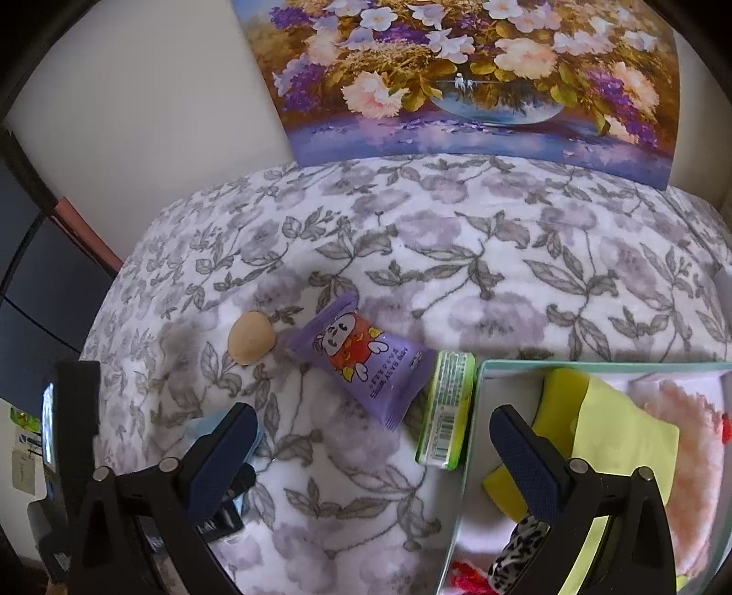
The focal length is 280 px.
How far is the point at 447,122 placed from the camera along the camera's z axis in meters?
0.286

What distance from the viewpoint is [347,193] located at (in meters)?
0.328

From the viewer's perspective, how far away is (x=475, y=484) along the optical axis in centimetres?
14.9

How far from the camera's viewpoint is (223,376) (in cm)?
24.4

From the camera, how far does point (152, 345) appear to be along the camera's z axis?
283 mm

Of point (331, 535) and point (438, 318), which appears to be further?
point (438, 318)

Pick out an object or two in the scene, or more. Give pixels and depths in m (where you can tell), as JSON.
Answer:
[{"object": "green tissue pack", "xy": [448, 408], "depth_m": 0.138}, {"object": "flower painting", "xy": [480, 78]}, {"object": "purple wipes packet", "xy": [366, 355], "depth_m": 0.189}, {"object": "yellow sponge", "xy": [608, 430]}, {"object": "leopard-print scrunchie", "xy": [517, 549]}, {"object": "pale green box", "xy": [466, 458]}]

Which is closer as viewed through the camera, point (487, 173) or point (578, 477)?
point (578, 477)

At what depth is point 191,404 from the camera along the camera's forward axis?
0.239 m

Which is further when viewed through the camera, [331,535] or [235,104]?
[235,104]

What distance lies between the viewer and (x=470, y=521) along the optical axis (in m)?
0.138

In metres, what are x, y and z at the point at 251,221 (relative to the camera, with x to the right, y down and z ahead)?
(-0.173, -0.147, 0.363)

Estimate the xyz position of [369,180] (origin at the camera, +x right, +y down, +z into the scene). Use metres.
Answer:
(-0.002, -0.183, 0.331)

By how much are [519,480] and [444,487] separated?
0.313ft

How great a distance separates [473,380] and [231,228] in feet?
1.276

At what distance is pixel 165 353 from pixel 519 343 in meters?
0.382

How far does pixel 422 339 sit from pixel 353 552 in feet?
0.548

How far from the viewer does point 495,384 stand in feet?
0.577
